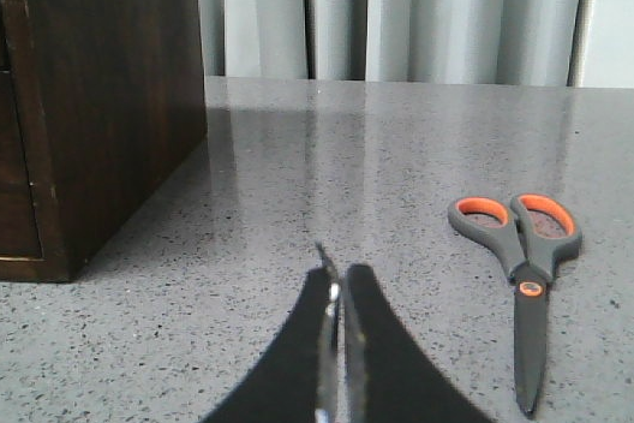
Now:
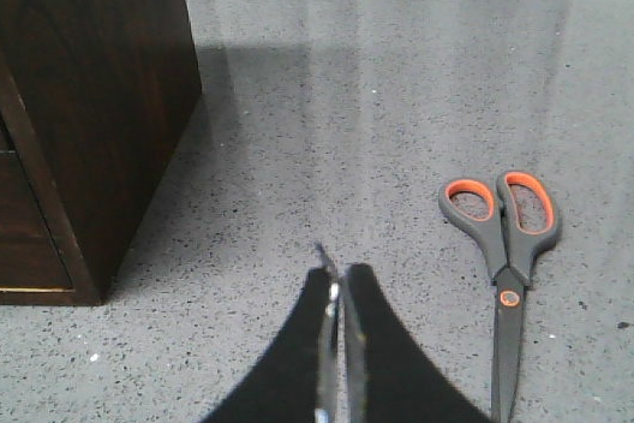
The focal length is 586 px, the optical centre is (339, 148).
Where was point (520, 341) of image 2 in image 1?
[546, 331]
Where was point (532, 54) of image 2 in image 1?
[540, 124]
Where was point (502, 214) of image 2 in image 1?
[518, 225]
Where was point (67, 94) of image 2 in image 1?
[73, 34]
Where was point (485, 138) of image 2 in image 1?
[496, 177]
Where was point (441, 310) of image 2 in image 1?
[452, 302]
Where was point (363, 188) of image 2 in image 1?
[367, 207]
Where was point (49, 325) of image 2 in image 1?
[6, 297]
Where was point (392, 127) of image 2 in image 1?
[398, 166]
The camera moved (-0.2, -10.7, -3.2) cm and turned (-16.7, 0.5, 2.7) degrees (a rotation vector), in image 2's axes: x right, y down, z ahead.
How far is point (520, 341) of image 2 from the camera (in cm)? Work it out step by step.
In image 1: (546, 331)
Lens distortion: small
Corrected for the turn = (546, 331) rotated by (16.7, -0.5, -2.7) degrees = (536, 145)
Parallax in y = 145 - 341 = -196 px
Pixels from centre = 145 - 148 = -3 px
Depth = (focal length × move down - pixels from centre × move ahead) / parallax = (586 × (-10.7) - (-3) × (-3.2)) / (-196) = (-6270.2 - 9.6) / (-196) = -6279.8 / (-196) = 32.0 cm
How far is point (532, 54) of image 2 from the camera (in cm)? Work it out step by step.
In image 1: (540, 124)
Lens distortion: small
Corrected for the turn = (540, 124) rotated by (16.7, -0.5, -2.7) degrees = (540, -64)
Parallax in y = -64 - 54 = -118 px
Pixels from centre = -64 - 148 = -212 px
Depth = (focal length × move down - pixels from centre × move ahead) / parallax = (586 × (-10.7) - (-212) × (-3.2)) / (-118) = (-6270.2 - 678.4) / (-118) = -6948.6 / (-118) = 58.9 cm
